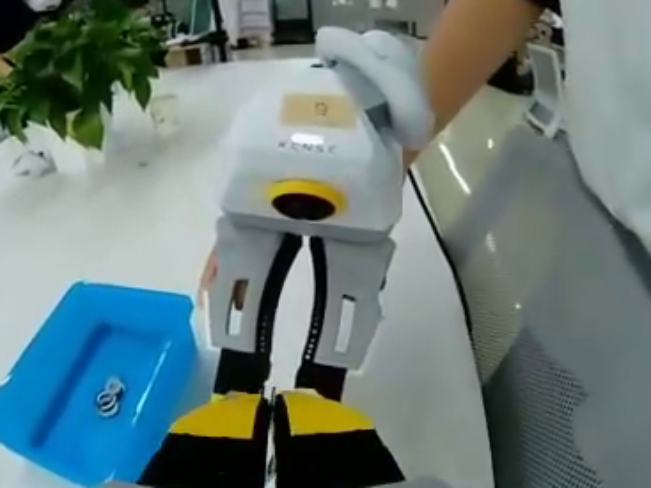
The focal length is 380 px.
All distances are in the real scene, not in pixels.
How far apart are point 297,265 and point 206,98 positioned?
2.672 feet

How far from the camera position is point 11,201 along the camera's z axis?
1.676ft

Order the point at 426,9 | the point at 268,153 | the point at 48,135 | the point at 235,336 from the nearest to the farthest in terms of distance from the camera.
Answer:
the point at 268,153
the point at 235,336
the point at 48,135
the point at 426,9

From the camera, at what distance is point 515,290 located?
1.120 ft

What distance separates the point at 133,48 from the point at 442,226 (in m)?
0.547

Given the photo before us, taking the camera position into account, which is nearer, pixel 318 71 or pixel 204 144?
pixel 318 71

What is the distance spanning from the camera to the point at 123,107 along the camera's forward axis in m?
0.992

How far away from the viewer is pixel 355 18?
17.986 ft

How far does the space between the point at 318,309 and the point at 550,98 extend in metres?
2.252

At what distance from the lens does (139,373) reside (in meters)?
0.270

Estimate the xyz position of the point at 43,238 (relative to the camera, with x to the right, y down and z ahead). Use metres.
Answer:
(-0.396, -0.003, 0.420)

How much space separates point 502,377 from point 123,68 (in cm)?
66.6

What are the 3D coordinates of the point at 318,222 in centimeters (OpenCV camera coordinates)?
(-0.3, -0.9, 15.7)

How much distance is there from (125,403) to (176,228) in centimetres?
25.8

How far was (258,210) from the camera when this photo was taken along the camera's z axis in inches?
5.75

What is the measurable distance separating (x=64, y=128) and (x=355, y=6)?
20.468 ft

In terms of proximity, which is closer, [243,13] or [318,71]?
[318,71]

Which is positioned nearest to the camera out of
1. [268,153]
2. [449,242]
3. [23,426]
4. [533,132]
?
[268,153]

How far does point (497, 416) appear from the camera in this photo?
0.948 ft

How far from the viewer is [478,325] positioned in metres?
0.366

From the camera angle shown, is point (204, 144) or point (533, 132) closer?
point (533, 132)

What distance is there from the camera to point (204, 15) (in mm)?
1473

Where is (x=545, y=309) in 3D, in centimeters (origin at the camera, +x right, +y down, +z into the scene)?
(20.6, 6.2, 30.1)
